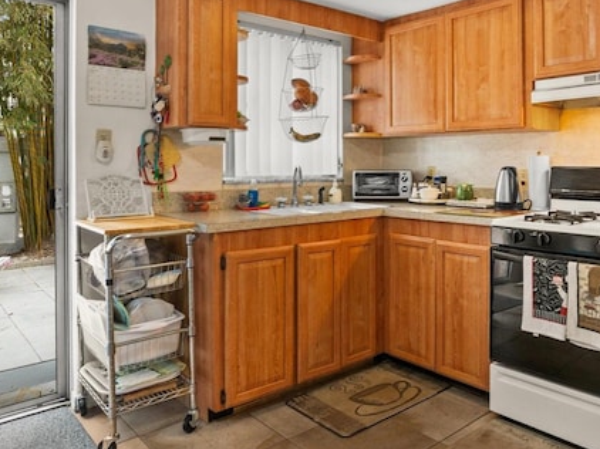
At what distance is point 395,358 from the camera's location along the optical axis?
3.25 meters

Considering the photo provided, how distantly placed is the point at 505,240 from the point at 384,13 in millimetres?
1851

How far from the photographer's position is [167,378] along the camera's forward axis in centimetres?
261

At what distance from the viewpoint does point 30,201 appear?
2.86m

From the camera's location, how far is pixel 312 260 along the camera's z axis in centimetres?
287

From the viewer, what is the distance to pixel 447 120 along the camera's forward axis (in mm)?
3190

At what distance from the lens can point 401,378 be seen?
307 centimetres

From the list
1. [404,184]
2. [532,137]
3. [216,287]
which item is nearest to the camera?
[216,287]

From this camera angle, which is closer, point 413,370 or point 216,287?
point 216,287

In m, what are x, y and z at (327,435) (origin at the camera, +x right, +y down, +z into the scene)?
(0.14, 0.96, 2.51)

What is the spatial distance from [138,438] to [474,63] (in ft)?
8.73

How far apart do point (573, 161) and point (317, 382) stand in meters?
1.93

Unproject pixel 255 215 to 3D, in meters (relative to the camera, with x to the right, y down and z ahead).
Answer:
(-0.23, -0.05, 2.82)

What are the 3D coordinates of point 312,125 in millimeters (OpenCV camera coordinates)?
(92, -709, 3721)

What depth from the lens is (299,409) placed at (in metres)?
2.78

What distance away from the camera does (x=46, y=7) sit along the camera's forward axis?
2804mm

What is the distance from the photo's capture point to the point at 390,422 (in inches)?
102

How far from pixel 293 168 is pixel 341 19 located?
107cm

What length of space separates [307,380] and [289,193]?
4.10 ft

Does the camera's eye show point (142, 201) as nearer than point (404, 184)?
Yes

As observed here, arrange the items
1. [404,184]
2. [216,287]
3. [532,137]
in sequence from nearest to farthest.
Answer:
[216,287]
[532,137]
[404,184]

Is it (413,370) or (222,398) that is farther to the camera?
(413,370)

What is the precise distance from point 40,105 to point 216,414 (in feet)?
5.95
